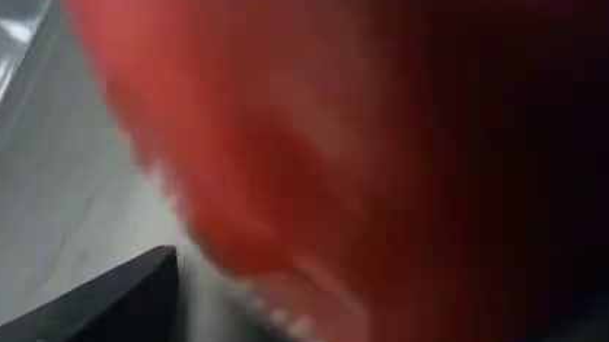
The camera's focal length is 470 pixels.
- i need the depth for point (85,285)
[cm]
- 7.9 centimeters
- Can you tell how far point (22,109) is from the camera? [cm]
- 13.0 centimeters
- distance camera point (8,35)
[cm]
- 13.5 centimeters
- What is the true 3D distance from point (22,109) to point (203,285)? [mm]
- 71 millimeters
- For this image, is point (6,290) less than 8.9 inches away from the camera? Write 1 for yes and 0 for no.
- 1
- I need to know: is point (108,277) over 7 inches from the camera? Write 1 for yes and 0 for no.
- 0
